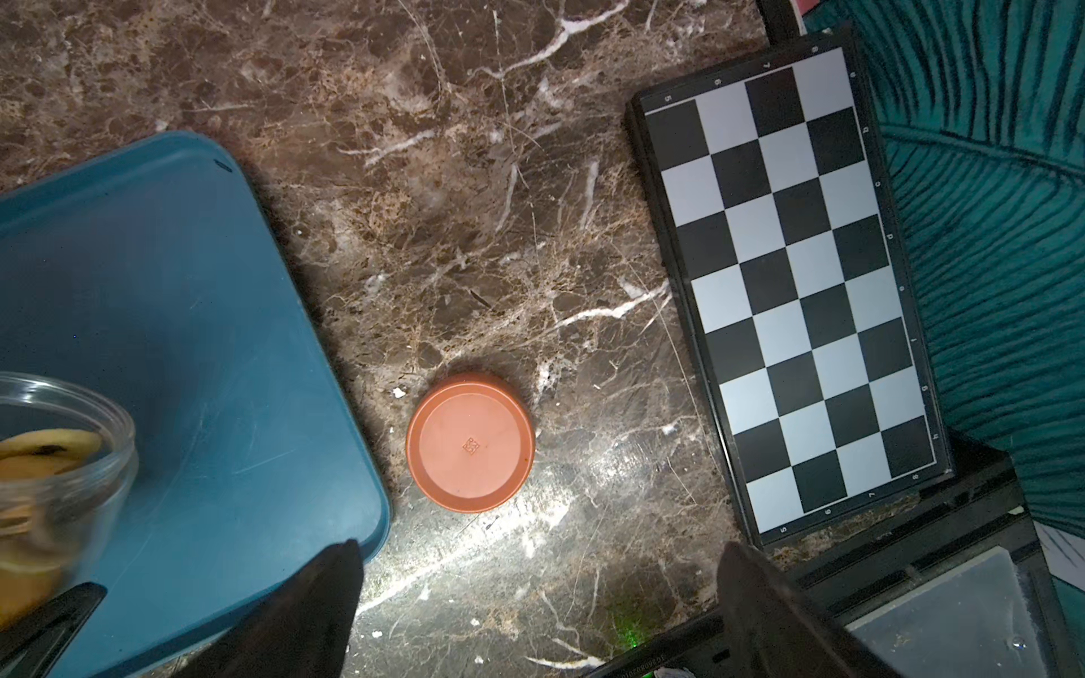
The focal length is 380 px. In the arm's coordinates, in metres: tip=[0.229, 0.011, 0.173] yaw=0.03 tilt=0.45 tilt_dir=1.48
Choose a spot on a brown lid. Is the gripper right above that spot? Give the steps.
Brown lid: at (469, 442)
Spot straight below the gripper: (526, 431)
Error right in the picture ≈ -0.035 m
Error up in the picture ≈ -0.007 m
Picture right, in the arm's axes = (cos(yaw), sin(yaw)) = (cos(0.03), sin(0.03)) = (1.000, 0.030)
Picture up, in the arm's axes = (-sin(yaw), cos(yaw)) = (-0.030, 1.000)
Move = error right × picture right + error up × picture up = -0.035 × (1.000, 0.030) + (-0.007) × (-0.030, 1.000) = (-0.035, -0.008) m
Target = tip + move = (0.229, 0.011) + (-0.035, -0.008) = (0.194, 0.003) m
Distance to move = √((-0.035)² + (-0.008)²) = 0.036 m
Lined up (within 0.02 m)? 0.036 ≥ 0.02, so no
